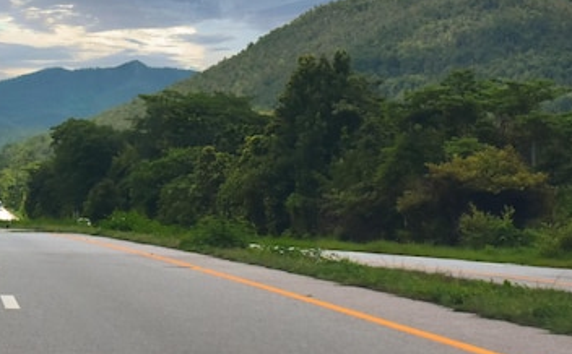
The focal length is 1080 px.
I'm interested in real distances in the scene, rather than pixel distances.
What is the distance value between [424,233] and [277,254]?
32.6m

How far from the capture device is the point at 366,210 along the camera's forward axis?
64.4m

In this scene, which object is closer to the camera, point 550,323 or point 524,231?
point 550,323

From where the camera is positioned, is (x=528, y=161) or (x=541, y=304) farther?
(x=528, y=161)

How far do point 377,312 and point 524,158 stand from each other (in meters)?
53.4

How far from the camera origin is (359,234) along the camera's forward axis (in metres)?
65.5

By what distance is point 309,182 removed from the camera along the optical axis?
76.0 m

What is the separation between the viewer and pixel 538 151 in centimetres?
6597

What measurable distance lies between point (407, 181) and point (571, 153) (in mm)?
10718

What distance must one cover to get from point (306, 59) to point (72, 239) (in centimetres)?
3966

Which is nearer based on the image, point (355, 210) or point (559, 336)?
point (559, 336)

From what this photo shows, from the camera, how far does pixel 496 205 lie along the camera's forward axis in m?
57.9

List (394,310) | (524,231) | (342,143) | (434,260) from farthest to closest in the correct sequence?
1. (342,143)
2. (524,231)
3. (434,260)
4. (394,310)

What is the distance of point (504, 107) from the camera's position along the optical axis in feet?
225

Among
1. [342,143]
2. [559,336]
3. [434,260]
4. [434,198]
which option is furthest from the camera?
[342,143]

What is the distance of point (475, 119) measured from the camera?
6880cm

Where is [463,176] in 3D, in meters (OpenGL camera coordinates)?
(9.16, 0.05, -56.45)

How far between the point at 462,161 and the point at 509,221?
942 centimetres

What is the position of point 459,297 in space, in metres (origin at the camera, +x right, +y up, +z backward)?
(2.49, -1.74, -15.84)

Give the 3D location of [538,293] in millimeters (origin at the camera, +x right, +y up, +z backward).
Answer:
(3963, -1820, -17331)

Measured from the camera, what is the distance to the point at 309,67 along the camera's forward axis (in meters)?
79.2

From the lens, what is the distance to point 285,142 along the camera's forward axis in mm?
79309

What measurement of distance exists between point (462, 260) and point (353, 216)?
29.4 metres
